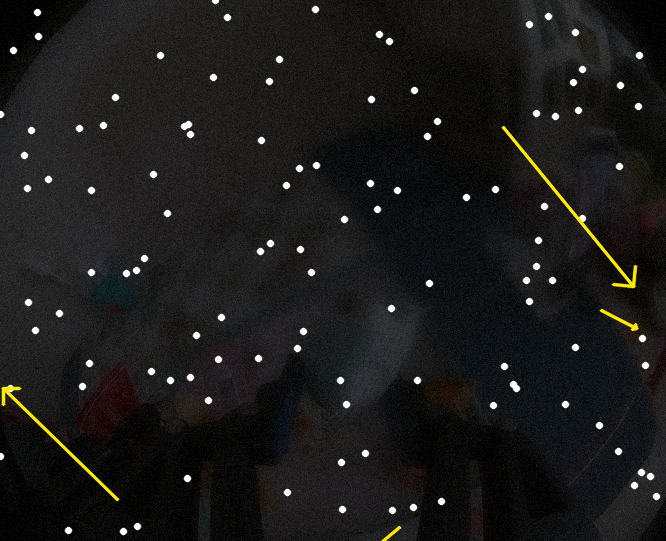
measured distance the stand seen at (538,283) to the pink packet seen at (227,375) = 0.329 m
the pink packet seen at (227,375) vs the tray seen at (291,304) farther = the tray
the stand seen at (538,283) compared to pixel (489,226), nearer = the stand seen at (538,283)
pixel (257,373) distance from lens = 0.255 m
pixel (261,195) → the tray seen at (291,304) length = 0.243 m
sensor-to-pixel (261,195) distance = 0.404 m
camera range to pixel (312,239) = 0.319 m
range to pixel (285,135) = 0.391 m
